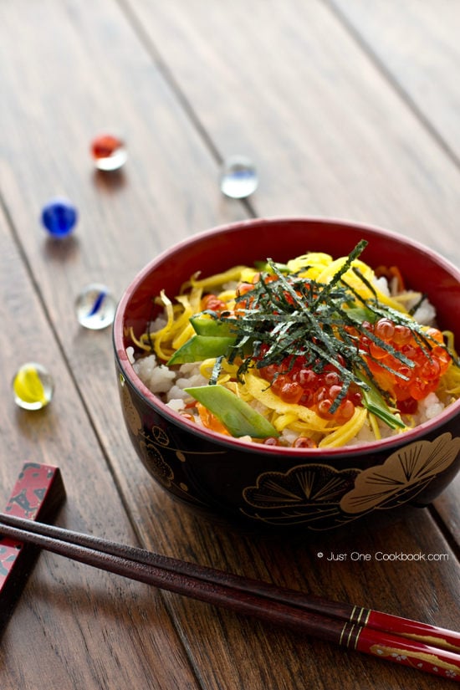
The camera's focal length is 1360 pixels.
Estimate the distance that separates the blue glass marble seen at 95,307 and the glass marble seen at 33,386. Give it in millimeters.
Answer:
~49 millimeters
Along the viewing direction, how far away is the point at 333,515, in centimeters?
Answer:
That's 41.9 centimeters.
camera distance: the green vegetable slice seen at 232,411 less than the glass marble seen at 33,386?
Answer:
yes
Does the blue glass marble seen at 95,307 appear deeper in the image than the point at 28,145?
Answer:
no
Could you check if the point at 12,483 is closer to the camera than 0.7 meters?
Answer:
yes
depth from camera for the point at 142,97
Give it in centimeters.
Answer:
64.5 centimeters from the camera.
